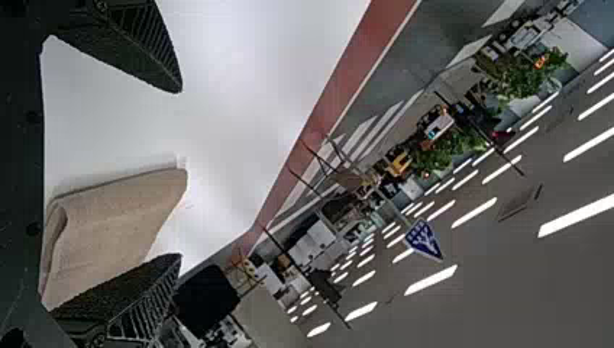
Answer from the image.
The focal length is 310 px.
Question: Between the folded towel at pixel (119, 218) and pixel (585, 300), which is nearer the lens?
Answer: the folded towel at pixel (119, 218)

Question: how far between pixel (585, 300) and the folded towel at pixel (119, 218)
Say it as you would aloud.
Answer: three hundred sixty-two centimetres

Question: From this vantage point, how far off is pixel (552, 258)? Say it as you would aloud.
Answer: three hundred forty-one centimetres

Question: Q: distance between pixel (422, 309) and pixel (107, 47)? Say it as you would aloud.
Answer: five hundred forty-one centimetres

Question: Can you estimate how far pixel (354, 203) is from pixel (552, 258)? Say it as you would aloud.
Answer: five hundred ninety-eight centimetres

